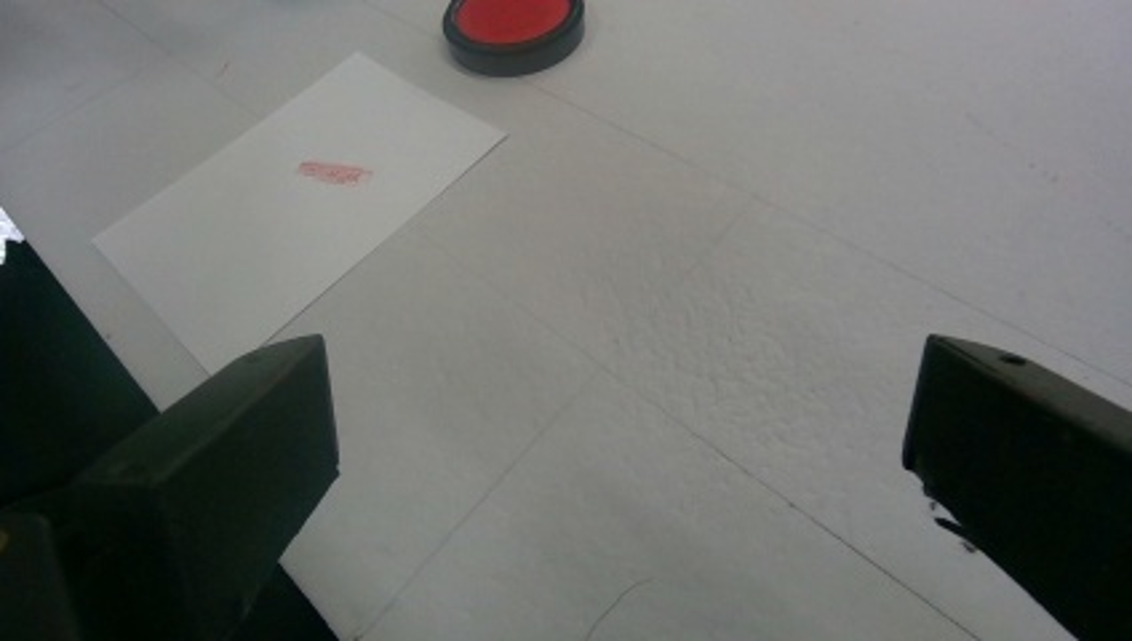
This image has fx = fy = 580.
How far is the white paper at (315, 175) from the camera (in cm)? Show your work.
True size: about 14.4 cm
Endpoints: (154, 310), (417, 91)
Apparent size = sqrt((417 - 154)^2 + (310 - 91)^2) = 342 px
Depth = focal length * true size / apparent size = 580 * 14.4 / 342 = 24.4 cm
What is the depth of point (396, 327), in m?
0.206
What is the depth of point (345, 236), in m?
0.230
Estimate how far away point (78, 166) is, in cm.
26.7
